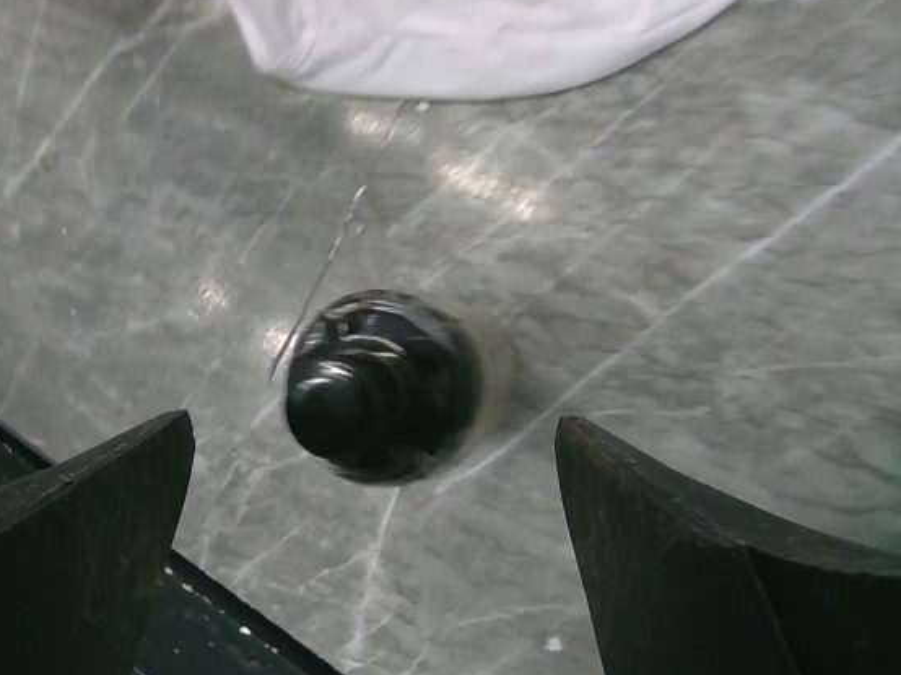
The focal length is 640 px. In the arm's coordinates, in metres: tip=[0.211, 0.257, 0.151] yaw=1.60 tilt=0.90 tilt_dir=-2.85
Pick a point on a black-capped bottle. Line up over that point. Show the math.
Black-capped bottle: pixel (397, 379)
Going straight down, the gripper lands at: (376, 428)
Error right in the image ≈ 0.001 m
Error up in the image ≈ 0.011 m
Image right, in the arm's axes = (cos(yaw), sin(yaw)) = (cos(1.60), sin(1.60)) = (-0.029, 1.000)
Image up, in the arm's axes = (-sin(yaw), cos(yaw)) = (-1.000, -0.029)
Move = error right · image right + error up · image up = 0.001 · (-0.029, 1.000) + 0.011 · (-1.000, -0.029) = (-0.011, 0.001) m
Goal = tip + move = (0.211, 0.257) + (-0.011, 0.001) = (0.200, 0.258) m
Distance to move = √((-0.011)² + 0.001²) = 0.011 m
Lined up before the move (within 0.02 m)? 0.011 < 0.02, so yes
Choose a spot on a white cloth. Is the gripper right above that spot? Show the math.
White cloth: pixel (374, 30)
Going straight down, the gripper lands at: (376, 428)
Error right in the image ≈ -0.046 m
Error up in the image ≈ 0.159 m
Image right, in the arm's axes = (cos(yaw), sin(yaw)) = (cos(1.60), sin(1.60)) = (-0.029, 1.000)
Image up, in the arm's axes = (-sin(yaw), cos(yaw)) = (-1.000, -0.029)
Move = error right · image right + error up · image up = -0.046 · (-0.029, 1.000) + 0.159 · (-1.000, -0.029) = (-0.158, -0.051) m
Goal = tip + move = (0.211, 0.257) + (-0.158, -0.051) = (0.053, 0.206) m
Distance to move = √((-0.158)² + (-0.051)²) = 0.166 m
Lined up (within 0.02 m)? 0.166 ≥ 0.02, so no
